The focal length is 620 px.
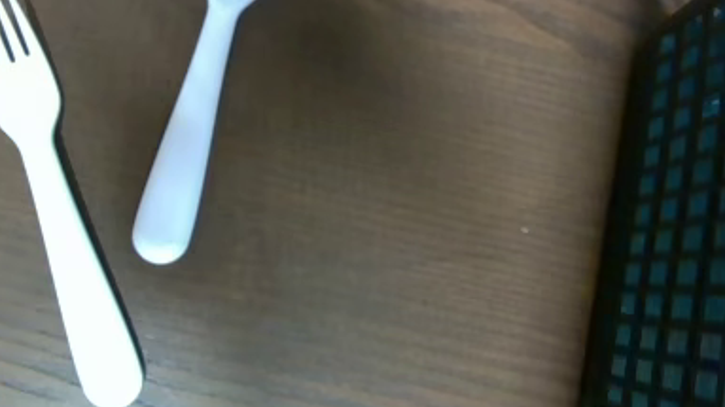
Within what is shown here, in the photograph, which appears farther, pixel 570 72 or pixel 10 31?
pixel 570 72

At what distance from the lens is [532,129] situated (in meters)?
0.28

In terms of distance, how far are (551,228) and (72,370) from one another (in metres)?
0.21

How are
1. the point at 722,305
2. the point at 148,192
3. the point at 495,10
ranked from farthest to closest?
the point at 495,10
the point at 148,192
the point at 722,305

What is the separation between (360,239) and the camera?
25.5 cm

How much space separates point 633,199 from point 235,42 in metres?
0.18

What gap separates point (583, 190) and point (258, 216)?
5.66 inches

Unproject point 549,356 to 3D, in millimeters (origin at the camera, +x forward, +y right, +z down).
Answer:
(271, 78, 65)

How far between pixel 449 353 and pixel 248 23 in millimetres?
160

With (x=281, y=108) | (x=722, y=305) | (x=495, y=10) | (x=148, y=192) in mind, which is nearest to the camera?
(x=722, y=305)

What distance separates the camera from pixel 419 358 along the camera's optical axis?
0.839 ft

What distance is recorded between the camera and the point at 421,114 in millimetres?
268

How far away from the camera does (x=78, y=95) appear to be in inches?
9.12

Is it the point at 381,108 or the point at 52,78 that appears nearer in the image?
the point at 52,78

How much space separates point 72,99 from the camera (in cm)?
23.1

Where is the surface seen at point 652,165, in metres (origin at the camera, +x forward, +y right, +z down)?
(0.264, 0.115, -0.015)

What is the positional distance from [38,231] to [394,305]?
0.14 m

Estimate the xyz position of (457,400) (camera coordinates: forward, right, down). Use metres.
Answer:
(0.258, 0.038, 0.081)

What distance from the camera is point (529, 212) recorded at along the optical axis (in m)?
0.28

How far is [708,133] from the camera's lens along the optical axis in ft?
0.78

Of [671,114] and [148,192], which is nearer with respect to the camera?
[148,192]

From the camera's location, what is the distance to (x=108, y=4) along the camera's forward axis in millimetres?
239

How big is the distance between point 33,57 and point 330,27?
0.12 m
